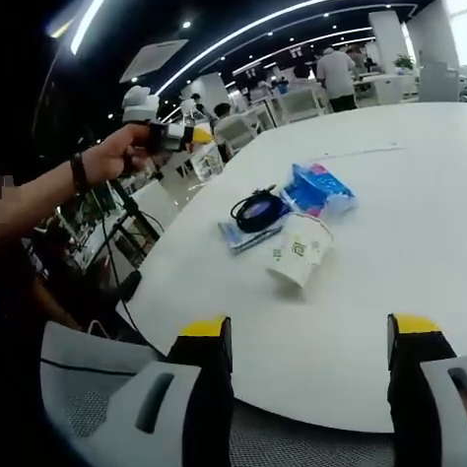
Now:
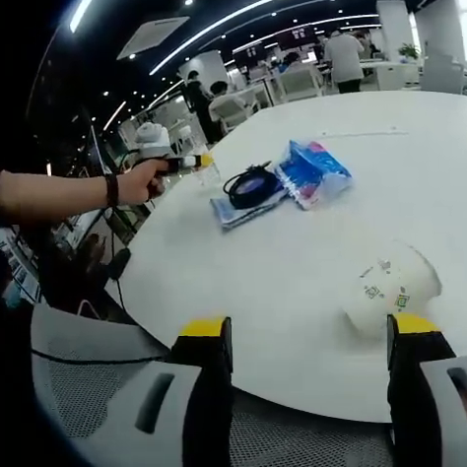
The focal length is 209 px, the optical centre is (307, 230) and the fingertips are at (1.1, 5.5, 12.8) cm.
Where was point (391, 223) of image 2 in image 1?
[395, 239]
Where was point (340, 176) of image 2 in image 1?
[343, 197]
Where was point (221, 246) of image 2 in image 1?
[230, 269]
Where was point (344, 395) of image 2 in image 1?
[347, 405]
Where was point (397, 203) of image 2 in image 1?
[400, 219]
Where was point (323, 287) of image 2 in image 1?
[330, 305]
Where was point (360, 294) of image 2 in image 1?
[364, 310]
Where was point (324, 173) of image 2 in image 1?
[328, 195]
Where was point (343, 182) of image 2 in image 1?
[346, 203]
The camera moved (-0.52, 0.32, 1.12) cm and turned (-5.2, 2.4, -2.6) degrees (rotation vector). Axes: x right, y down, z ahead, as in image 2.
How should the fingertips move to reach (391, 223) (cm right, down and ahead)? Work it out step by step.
Match in image 1: (395, 239)
Lens distortion: small
Corrected for the turn = (395, 239) rotated by (5.2, -2.4, 2.6) degrees = (385, 224)
Disparity in x = 385 - 391 = -6 px, too small to triangulate
Depth by eye: about 26.9 cm
Right of the camera: about 11.5 cm
Down from the camera: about -1.0 cm
From the fingertips = (right, down, depth) - fingertips = (11.5, -1.0, 26.9) - (1.1, 5.5, 12.8) = (10.4, -6.5, 14.1) cm
Between the fingers? no
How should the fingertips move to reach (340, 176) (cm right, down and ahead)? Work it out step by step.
Match in image 1: (343, 197)
Lens distortion: small
Corrected for the turn = (343, 197) rotated by (5.2, -2.4, 2.6) degrees = (337, 179)
Disparity in x = 337 - 340 = -3 px, too small to triangulate
Depth by eye: about 32.2 cm
Right of the camera: about 5.3 cm
Down from the camera: about -8.6 cm
From the fingertips = (right, down, depth) - fingertips = (5.3, -8.6, 32.2) - (1.1, 5.5, 12.8) = (4.2, -14.1, 19.4) cm
Between the fingers? no
